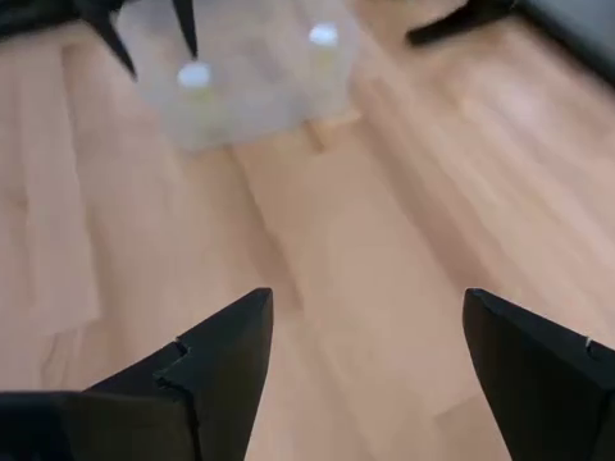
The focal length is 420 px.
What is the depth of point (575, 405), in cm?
6.5
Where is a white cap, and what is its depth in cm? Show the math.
Pixel: (196, 72)
Opposite edges: (177, 75), (210, 75)
Apparent size = 210 - 177 = 33 px
Actual size ~ 2.8 cm
Distance from the camera = focal length * actual size / apparent size = 420 * 2.8 / 33 = 35.6 cm
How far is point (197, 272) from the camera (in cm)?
32.7
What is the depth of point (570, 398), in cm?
6.7
